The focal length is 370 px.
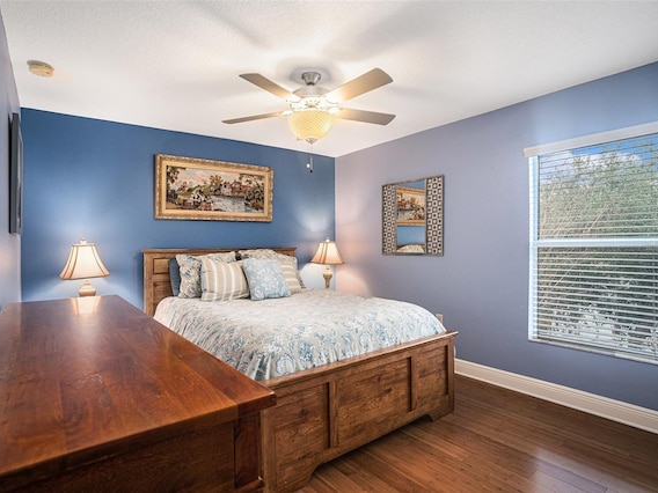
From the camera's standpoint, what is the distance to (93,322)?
52.7 inches

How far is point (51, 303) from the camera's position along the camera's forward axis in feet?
5.94

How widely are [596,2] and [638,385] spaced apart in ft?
7.98

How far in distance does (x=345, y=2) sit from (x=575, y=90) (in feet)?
6.91

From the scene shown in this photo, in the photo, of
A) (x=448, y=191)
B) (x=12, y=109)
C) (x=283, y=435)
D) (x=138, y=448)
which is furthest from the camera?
(x=448, y=191)

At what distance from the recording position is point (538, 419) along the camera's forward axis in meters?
2.73

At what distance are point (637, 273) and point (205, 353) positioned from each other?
9.82 feet

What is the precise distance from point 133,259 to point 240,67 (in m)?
2.24

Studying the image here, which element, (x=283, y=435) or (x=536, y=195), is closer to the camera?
(x=283, y=435)

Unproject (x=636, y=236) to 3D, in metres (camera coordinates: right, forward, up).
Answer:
(2.14, 2.65, 0.07)

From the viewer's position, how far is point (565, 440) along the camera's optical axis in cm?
245

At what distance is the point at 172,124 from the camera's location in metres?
3.62

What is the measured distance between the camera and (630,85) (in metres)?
2.66

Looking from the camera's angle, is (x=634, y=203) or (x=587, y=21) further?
(x=634, y=203)

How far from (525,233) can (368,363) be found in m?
1.90

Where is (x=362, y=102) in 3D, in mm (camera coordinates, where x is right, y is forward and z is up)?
(274, 3110, 1218)

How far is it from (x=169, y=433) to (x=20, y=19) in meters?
2.42

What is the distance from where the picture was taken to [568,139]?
294 centimetres

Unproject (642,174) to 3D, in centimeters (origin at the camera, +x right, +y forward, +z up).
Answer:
(216, 263, 50)

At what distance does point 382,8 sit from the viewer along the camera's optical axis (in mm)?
1886

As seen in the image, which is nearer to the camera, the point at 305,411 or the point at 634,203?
the point at 305,411

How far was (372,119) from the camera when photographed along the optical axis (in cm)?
259

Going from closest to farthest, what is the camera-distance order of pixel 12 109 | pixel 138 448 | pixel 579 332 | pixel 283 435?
pixel 138 448 < pixel 283 435 < pixel 12 109 < pixel 579 332
